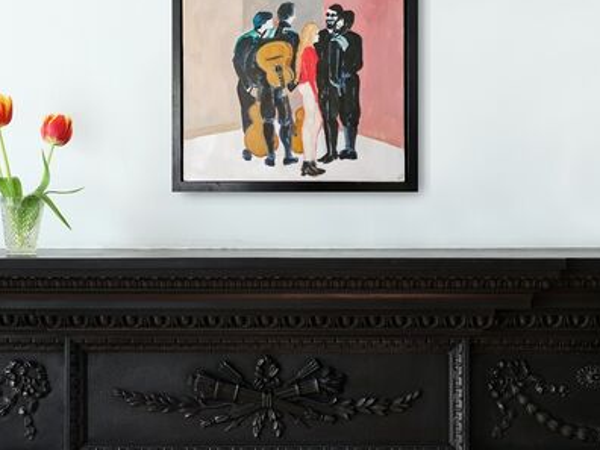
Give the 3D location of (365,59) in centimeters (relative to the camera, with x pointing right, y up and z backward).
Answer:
(15, 36, -221)

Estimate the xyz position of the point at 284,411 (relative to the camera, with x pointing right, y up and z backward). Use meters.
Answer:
(-0.03, -0.37, -2.00)

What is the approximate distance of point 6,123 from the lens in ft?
6.87

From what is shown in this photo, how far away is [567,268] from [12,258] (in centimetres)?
101

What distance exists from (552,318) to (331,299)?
447mm

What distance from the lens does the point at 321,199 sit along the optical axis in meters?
2.23

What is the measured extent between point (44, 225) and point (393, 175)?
78 centimetres

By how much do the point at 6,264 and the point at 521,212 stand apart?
108 cm

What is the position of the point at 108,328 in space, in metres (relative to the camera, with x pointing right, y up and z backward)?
(-0.37, -0.20, -1.98)

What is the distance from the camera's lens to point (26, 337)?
2.02 metres

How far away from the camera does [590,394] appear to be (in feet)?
6.53

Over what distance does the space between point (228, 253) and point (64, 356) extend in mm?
391

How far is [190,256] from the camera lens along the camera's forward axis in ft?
6.07

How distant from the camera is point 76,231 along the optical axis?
2.25 metres

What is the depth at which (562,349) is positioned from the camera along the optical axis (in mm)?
1981

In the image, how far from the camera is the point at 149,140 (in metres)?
2.25

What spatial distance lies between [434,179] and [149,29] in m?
0.71

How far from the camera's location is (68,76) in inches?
88.4
